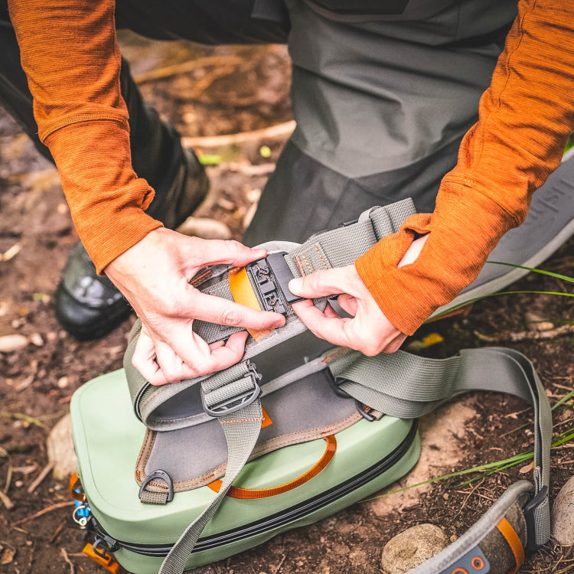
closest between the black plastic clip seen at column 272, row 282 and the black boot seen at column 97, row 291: The black plastic clip.
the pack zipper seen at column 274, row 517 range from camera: 782 mm.
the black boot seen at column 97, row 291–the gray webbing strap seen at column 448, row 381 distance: 484 mm.
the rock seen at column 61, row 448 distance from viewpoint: 962 mm.
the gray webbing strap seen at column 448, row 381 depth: 800 mm.
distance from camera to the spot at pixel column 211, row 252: 736 mm.
